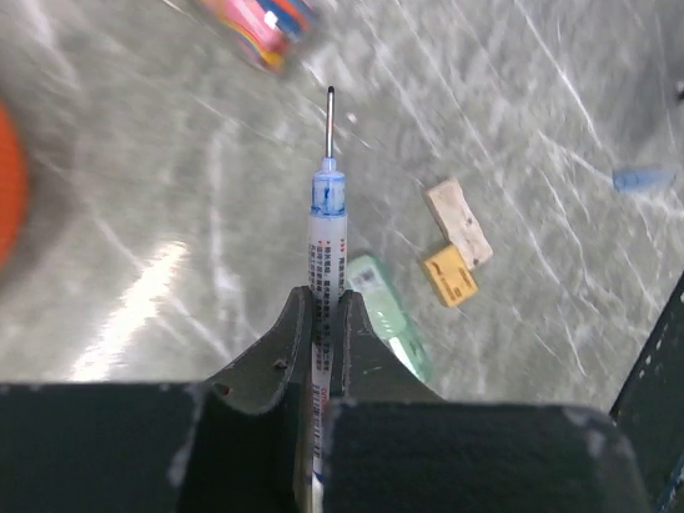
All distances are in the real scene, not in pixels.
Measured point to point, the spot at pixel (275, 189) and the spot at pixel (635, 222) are 249 mm apart.
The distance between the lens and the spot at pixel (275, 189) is 282 mm.
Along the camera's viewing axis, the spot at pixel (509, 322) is 313 mm out.
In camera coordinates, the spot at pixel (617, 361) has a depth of 331 mm.
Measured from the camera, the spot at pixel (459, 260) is 292 mm away.
